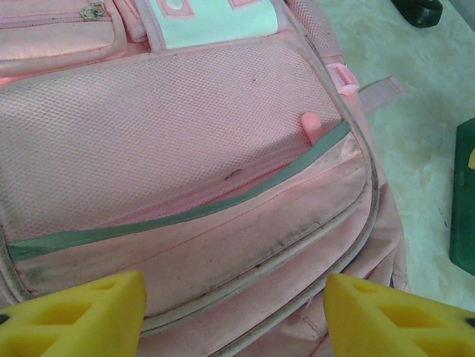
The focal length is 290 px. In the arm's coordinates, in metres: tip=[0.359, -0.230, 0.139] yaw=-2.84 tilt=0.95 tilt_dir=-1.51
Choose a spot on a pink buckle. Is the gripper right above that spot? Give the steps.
Pink buckle: pixel (345, 82)
Where the gripper would land: (205, 297)
Offset right in the picture: about 0.129 m
Offset up in the picture: about 0.190 m
Picture right, in the arm's axes = (cos(yaw), sin(yaw)) = (cos(-2.84), sin(-2.84)) = (-0.955, -0.297)
Picture up, in the arm's axes = (-sin(yaw), cos(yaw)) = (0.297, -0.955)
Move = offset right * picture right + offset up * picture up = 0.129 * (-0.955, -0.297) + 0.190 * (0.297, -0.955) = (-0.067, -0.220) m
Target = tip + move = (0.359, -0.230) + (-0.067, -0.220) = (0.292, -0.450) m
Distance to move = sqrt((-0.067)^2 + (-0.220)^2) = 0.230 m
Lined up (within 0.02 m)? 0.230 >= 0.02, so no
